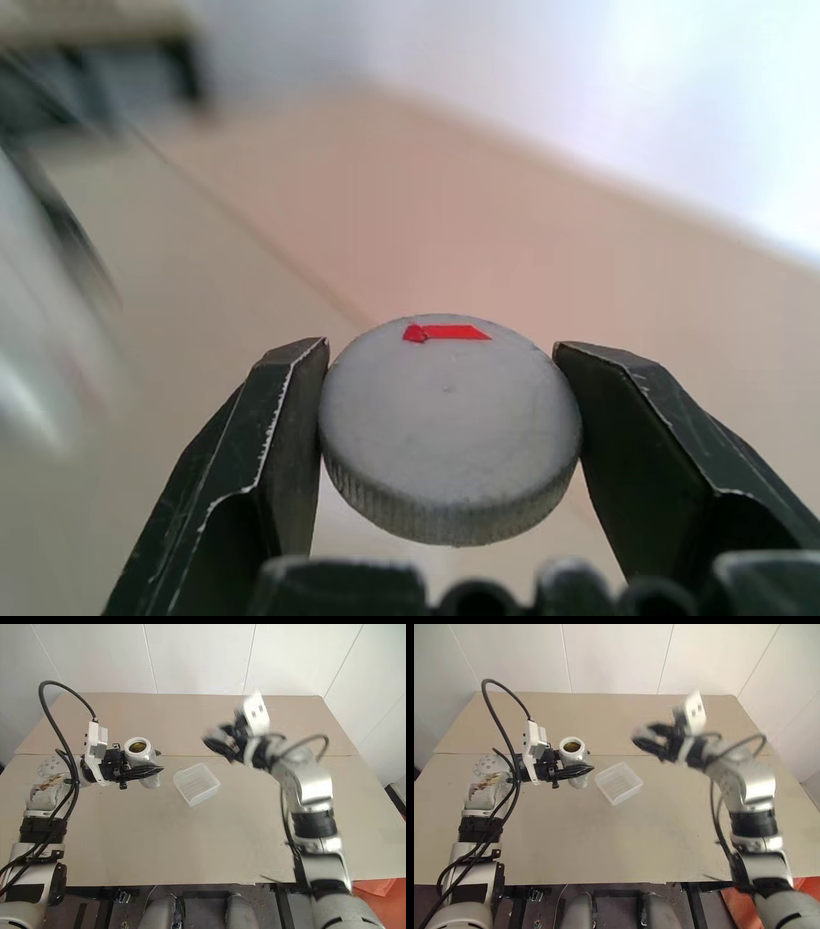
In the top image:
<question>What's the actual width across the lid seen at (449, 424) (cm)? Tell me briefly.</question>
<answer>Around 4.3 centimeters, I'd say.</answer>
